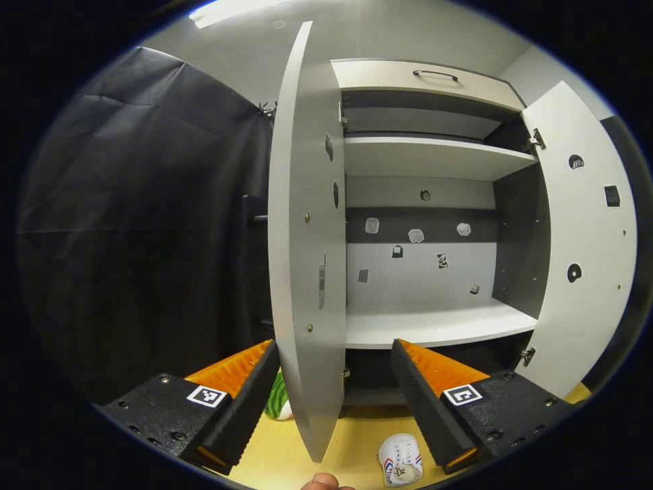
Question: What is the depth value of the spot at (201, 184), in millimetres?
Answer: The camera is 576 mm from the spot at (201, 184).

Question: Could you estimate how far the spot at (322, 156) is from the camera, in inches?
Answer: The camera is 8.2 in from the spot at (322, 156).

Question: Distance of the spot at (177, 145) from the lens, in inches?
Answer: Close to 17.6 in.

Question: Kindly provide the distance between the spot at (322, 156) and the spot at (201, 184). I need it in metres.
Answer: I get 0.548 m.

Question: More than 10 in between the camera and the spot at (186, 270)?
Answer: Yes.

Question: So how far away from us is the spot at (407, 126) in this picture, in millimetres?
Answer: Depth: 501 mm.

